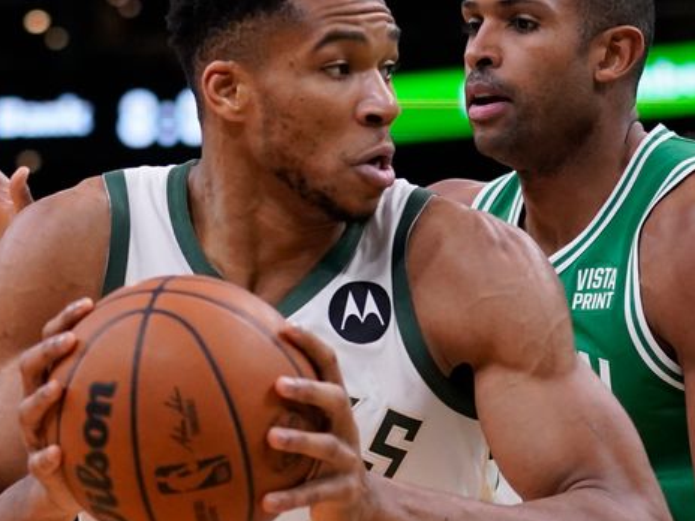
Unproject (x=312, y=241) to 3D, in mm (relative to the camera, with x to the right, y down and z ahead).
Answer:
(-70, -37, 3537)

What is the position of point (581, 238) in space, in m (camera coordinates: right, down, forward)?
(0.57, -0.05, 4.34)

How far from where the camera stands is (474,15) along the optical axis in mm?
4582

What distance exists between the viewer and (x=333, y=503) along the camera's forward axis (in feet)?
8.88

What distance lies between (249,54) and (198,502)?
108 cm

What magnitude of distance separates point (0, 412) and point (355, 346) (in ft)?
2.19

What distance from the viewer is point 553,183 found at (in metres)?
4.49

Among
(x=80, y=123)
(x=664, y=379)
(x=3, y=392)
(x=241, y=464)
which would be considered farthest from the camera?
(x=80, y=123)

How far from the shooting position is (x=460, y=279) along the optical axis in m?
3.28

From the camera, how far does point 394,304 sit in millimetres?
3385

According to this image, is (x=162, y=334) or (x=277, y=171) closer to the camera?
(x=162, y=334)

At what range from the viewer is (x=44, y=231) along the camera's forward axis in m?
3.42

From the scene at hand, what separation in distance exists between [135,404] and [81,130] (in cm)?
1199

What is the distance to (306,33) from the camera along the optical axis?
11.1ft

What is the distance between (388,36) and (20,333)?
35.1 inches

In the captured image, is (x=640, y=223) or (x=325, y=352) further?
(x=640, y=223)

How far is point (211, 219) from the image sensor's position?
3.58 metres

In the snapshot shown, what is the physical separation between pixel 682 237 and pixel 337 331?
1.02 m

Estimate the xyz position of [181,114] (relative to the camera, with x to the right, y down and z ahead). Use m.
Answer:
(-1.30, -1.14, 13.98)

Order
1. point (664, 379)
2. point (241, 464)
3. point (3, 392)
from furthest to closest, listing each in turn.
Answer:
point (664, 379), point (3, 392), point (241, 464)

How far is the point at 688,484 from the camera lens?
4.07 metres

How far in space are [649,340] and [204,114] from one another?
1.17 metres

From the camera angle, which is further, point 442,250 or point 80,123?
point 80,123
